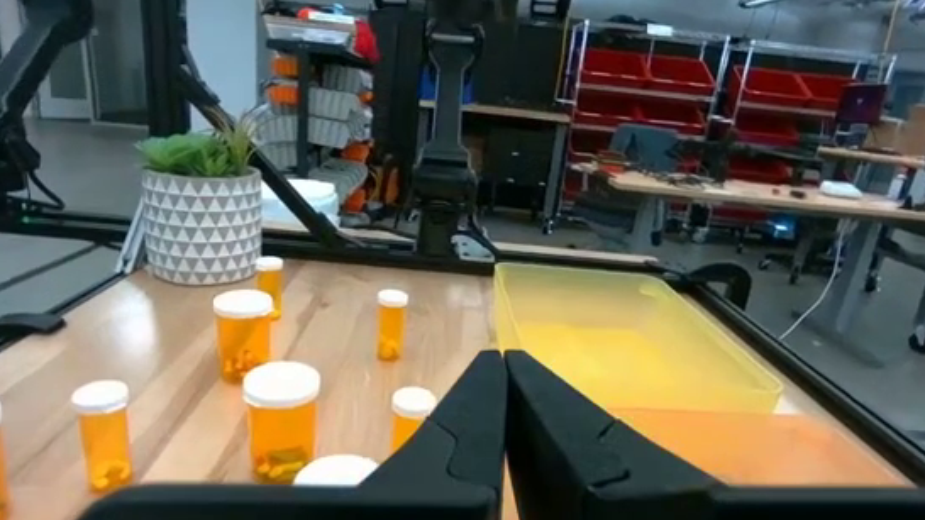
**Question:** The white cap seen at (283, 381): how do the jaws need to move on all three axes to get there? Measure in centimetres. Digits only. Positive means right and down and forward.
**Answer:** [-10.8, +11.9, +19.1]

